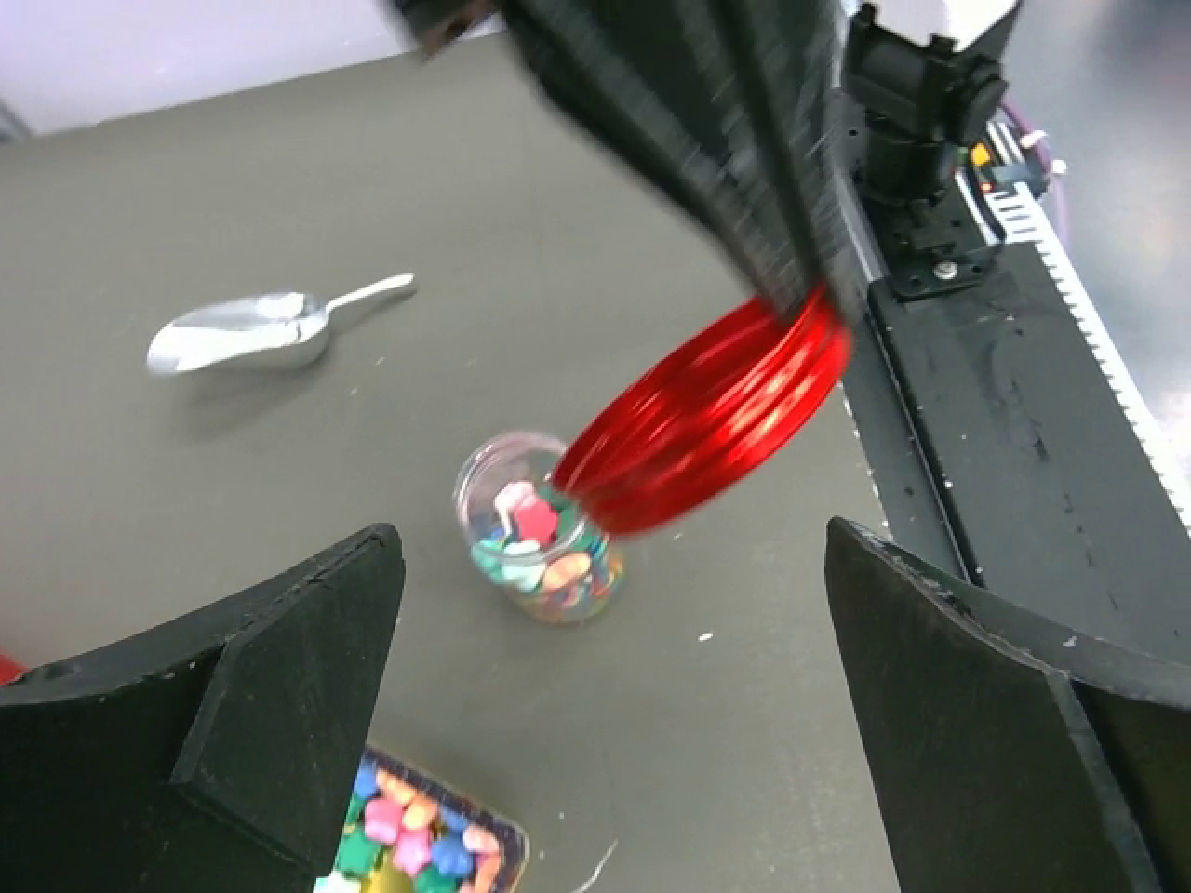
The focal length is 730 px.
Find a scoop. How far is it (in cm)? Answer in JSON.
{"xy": [267, 330], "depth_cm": 49.7}
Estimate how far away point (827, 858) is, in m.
0.362
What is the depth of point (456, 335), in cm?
52.2
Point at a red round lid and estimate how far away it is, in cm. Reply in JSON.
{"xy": [717, 408], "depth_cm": 12.1}
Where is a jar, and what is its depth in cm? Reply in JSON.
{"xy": [531, 540], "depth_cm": 35.8}
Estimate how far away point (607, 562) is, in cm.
38.1
